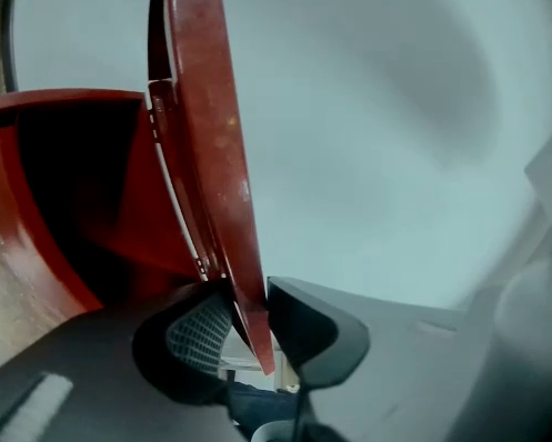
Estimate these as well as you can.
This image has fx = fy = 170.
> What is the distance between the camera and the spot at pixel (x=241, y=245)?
7.6 cm.
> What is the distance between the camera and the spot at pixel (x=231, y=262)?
7.7 cm.
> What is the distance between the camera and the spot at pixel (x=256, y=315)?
10.1 cm.
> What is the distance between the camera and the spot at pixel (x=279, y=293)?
9.2 cm.
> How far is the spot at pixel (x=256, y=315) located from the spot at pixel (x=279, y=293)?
2.6 cm.
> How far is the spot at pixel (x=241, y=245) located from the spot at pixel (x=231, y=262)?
1.0 cm.
